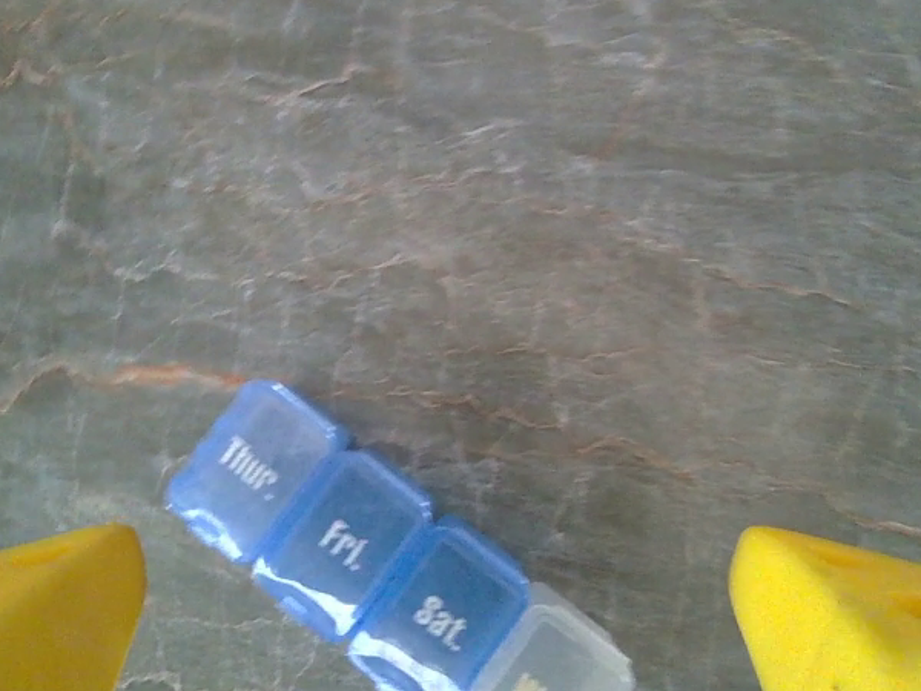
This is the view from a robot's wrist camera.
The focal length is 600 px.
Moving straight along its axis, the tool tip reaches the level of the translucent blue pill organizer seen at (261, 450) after 0.048 meters.
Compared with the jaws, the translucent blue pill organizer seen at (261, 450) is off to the left.
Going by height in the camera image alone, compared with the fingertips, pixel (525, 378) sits higher.
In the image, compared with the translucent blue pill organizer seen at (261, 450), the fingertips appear lower.
